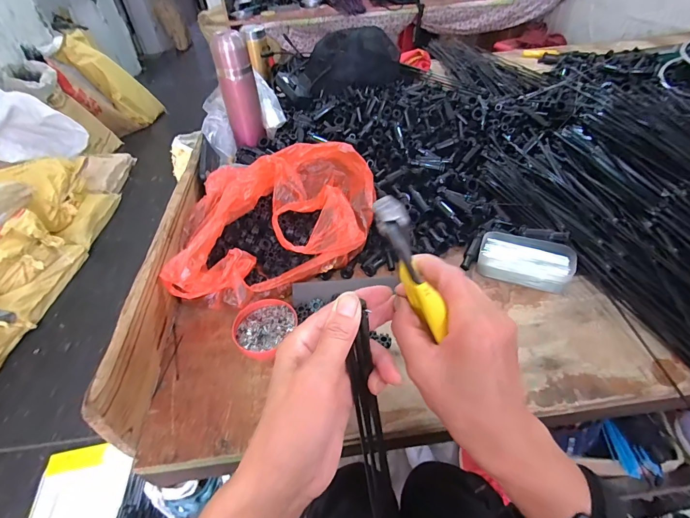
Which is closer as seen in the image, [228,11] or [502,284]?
[502,284]

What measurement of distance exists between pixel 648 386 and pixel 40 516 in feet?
4.723

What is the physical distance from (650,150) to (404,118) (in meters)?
0.399

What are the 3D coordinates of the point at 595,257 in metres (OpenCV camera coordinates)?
(0.326, -0.002, 0.473)

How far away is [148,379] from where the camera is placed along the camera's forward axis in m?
0.410

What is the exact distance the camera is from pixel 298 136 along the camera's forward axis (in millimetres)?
699

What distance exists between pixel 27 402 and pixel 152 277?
1.331 meters

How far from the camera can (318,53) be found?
828 mm

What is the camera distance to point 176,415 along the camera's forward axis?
39.5 centimetres

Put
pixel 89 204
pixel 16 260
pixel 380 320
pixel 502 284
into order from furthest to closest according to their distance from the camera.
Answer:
pixel 89 204 > pixel 16 260 > pixel 502 284 > pixel 380 320

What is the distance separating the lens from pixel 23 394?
1.322 metres

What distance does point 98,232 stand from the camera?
6.248 ft

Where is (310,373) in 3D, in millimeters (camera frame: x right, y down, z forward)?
(-20, 66, 208)

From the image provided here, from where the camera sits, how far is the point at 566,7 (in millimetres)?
2171

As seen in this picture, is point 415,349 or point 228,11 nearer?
point 415,349

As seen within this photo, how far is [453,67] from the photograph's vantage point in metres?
1.133

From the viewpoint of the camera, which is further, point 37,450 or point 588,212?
point 37,450

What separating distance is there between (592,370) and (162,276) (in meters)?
0.519

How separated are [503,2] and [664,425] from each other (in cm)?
231.8

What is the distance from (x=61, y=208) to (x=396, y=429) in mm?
1972

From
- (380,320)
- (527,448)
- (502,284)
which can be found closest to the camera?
(527,448)

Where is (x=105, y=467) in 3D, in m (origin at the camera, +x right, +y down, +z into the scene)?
(-0.726, 0.631, 1.101)

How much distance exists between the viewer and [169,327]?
476 mm
